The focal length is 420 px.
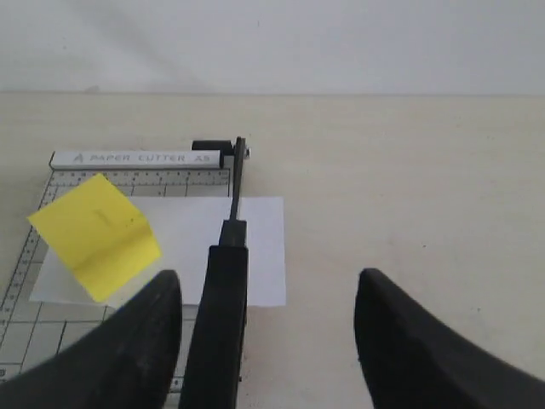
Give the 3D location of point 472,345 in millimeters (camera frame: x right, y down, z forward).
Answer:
(38, 30, 79)

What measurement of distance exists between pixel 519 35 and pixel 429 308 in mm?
337

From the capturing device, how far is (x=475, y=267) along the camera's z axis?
39.9 centimetres

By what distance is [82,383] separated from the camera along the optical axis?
0.066 metres

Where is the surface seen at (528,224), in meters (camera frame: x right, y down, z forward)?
(0.261, 0.039, 0.431)

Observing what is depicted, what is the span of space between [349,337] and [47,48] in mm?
465

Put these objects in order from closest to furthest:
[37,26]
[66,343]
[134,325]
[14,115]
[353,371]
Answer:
[134,325] < [66,343] < [353,371] < [37,26] < [14,115]

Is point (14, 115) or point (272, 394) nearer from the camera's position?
point (272, 394)

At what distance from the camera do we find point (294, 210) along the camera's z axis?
0.441 meters

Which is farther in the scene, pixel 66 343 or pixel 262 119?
pixel 262 119

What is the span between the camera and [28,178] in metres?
0.466

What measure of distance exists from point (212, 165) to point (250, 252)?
3.73 inches

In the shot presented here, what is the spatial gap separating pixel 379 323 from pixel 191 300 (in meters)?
0.259

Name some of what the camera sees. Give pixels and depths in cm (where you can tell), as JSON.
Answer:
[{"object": "yellow sticky note", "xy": [99, 235], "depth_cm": 30.3}, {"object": "blade handle", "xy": [224, 315]}]

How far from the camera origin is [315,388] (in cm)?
33.1

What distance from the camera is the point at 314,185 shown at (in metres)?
0.463

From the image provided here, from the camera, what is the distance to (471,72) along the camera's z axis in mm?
529

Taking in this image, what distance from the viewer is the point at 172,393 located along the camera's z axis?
29.3cm
